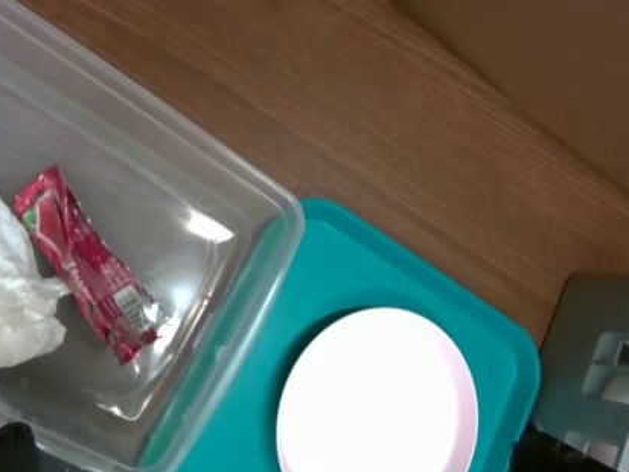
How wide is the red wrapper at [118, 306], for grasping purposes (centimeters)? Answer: 3.4 cm.
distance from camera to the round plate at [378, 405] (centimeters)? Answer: 41.6 cm.
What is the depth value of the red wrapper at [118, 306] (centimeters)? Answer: 32.1 cm.
